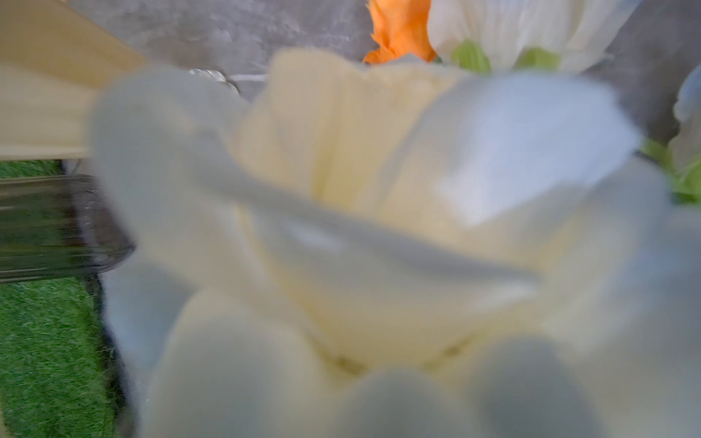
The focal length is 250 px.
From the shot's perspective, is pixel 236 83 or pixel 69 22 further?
pixel 236 83

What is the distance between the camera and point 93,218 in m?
0.256

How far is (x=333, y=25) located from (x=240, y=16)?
9.8 cm

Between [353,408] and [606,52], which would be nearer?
[353,408]

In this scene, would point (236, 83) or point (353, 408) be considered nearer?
point (353, 408)

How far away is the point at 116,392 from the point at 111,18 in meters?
0.419

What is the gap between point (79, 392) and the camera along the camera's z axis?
32.3 centimetres

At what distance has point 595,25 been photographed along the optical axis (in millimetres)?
133

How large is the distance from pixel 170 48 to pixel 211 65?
0.061 meters

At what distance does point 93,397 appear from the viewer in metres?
0.314

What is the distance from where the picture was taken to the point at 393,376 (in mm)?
91

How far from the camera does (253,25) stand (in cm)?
21.8

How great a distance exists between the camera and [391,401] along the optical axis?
0.083 meters

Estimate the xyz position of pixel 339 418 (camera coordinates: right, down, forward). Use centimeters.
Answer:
(-0.6, 5.5, 7.3)

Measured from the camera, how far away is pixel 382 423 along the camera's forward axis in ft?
0.201

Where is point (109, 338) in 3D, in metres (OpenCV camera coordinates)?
(-0.318, 0.140, 0.313)

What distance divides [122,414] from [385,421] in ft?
1.415
